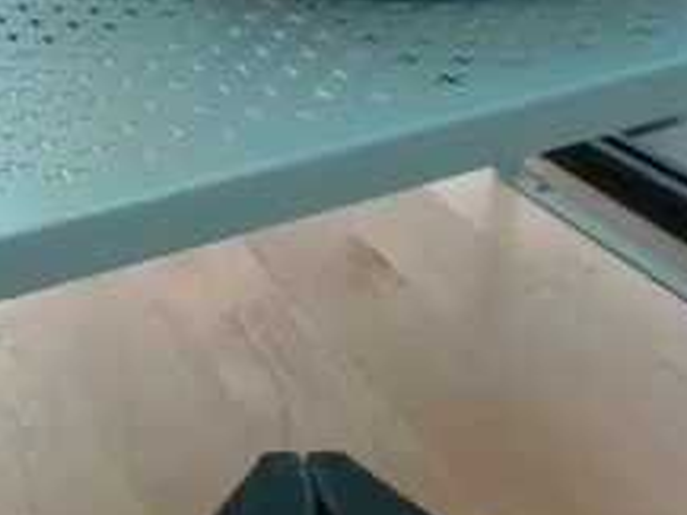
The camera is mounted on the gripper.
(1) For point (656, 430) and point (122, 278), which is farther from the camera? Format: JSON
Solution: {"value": "point (122, 278)"}
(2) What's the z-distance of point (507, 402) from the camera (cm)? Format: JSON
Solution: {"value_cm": 36.2}
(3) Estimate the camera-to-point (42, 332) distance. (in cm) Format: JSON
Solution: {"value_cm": 40.4}
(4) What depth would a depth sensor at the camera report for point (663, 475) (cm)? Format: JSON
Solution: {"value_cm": 33.2}
